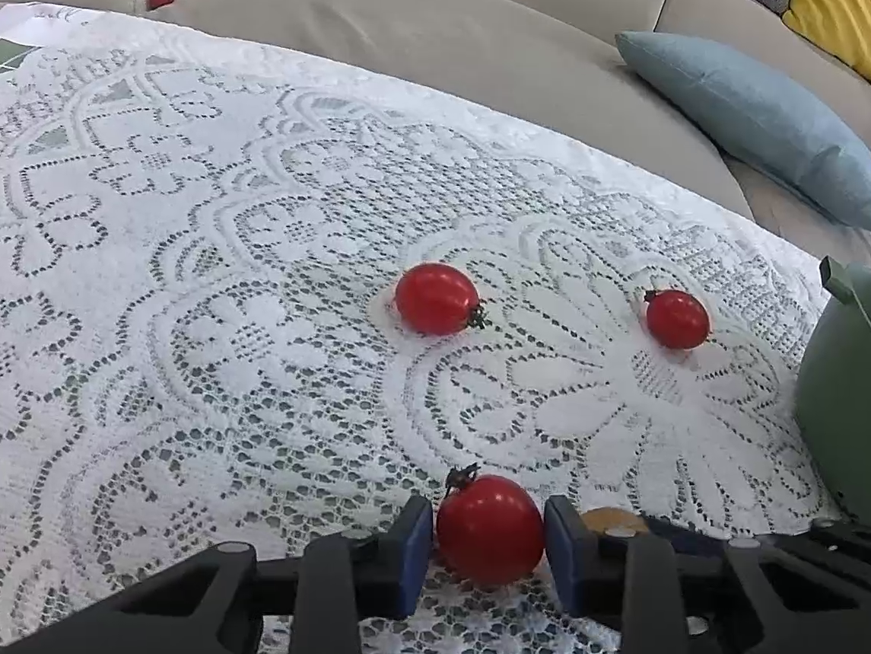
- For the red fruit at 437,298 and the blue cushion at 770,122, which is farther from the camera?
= blue cushion
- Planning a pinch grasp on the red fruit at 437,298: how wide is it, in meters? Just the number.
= 0.031
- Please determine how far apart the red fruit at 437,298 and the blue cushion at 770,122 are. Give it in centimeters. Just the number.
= 65.1
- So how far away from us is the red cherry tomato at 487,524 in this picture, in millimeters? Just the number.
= 138
